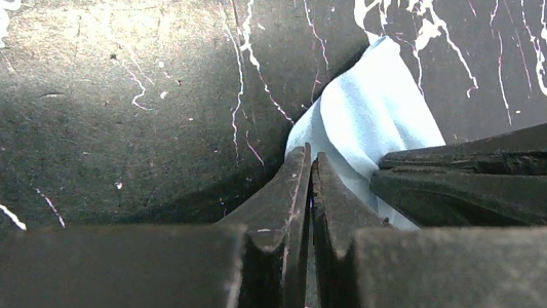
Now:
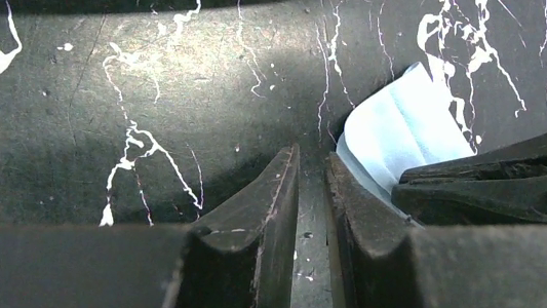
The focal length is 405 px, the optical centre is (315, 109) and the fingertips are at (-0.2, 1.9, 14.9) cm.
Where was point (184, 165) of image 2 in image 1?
[36, 221]
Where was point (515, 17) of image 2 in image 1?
out of view
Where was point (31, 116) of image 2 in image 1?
out of view
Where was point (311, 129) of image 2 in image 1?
[224, 144]
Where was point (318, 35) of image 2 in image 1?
[224, 18]
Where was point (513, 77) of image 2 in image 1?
[464, 52]
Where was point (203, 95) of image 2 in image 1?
[57, 118]
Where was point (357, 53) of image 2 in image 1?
[279, 39]
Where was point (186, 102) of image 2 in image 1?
[28, 130]
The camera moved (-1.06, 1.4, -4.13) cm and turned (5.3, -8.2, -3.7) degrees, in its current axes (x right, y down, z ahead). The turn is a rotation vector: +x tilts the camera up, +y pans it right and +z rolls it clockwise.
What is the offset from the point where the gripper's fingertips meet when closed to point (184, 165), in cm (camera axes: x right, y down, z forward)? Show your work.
Match in image 1: (36, 221)
Lens distortion: small
Corrected for the turn = (36, 221) rotated by (-5.3, 8.2, 3.7) degrees = (101, 236)
Shift in x = 101 - 184 = -83 px
Pixels from centre = 101 - 315 = -214 px
Depth = (focal length * move right - pixels from centre * move ahead) / shift = (405 * (-1.06) - (-214) * (-4.13)) / (-83) = (-429.3 - 883.82) / (-83) = -1313.12 / (-83) = 15.8 cm
Right of the camera = (x - centre x) * depth / focal length = (184 - 315) * 15.8 / 405 = -5.1 cm
Down from the camera = (y - centre y) * depth / focal length = (165 - 109) * 15.8 / 405 = 2.2 cm
From the fingertips = (right, down, depth) - fingertips = (-5.1, 2.2, 15.8) - (-0.2, 1.9, 14.9) = (-4.9, 0.3, 0.9) cm
Would the fingertips close on that exact spot? maybe
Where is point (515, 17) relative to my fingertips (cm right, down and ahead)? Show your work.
Match in image 1: out of view, so can't triangulate
Depth ~ 24.0 cm
Right of the camera ~ 12.0 cm
Down from the camera ~ -5.5 cm
From the fingertips = (right, down, depth) - fingertips = (12.0, -5.5, 24.0) - (-0.2, 1.9, 14.9) = (12.2, -7.4, 9.1) cm
Would the fingertips close on that exact spot? no
